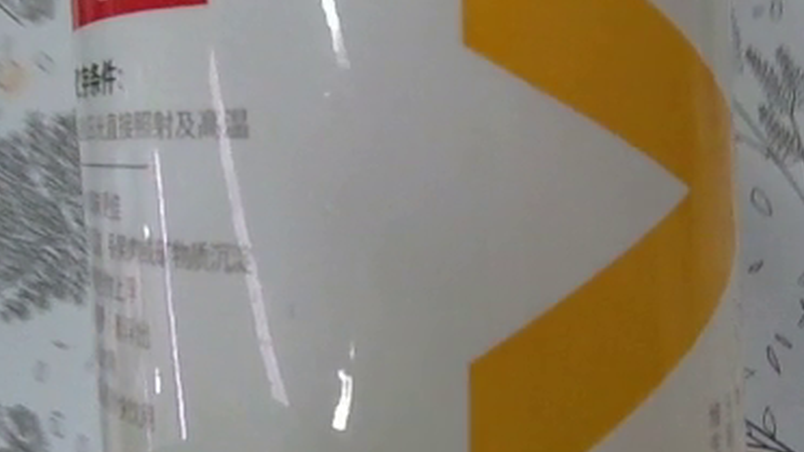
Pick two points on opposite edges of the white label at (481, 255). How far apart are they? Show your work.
Physical size ≈ 5.1 cm
Opposite edges: (92, 272), (732, 245)
Size in the image = √((732 − 92)² + (272 − 245)²) = 641 px
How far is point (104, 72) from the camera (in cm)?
6.4
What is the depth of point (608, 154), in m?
0.060
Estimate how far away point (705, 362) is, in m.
0.066
